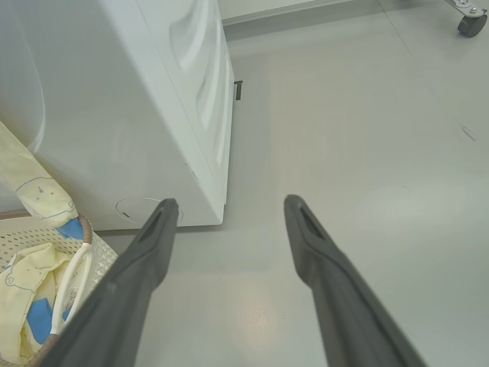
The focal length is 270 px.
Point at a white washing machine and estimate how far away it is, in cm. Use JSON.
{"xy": [88, 53], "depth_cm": 21.3}
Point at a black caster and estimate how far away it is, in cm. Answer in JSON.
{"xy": [472, 24], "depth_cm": 63.2}
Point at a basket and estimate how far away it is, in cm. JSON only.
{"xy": [4, 232], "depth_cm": 46.9}
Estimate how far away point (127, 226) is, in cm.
49.4
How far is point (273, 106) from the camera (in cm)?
66.1
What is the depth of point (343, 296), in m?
0.064
